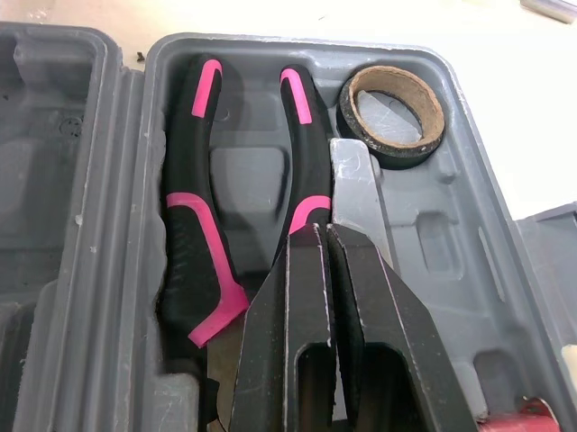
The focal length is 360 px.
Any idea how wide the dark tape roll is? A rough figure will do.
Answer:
41 mm
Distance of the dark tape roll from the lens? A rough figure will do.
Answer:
139 mm
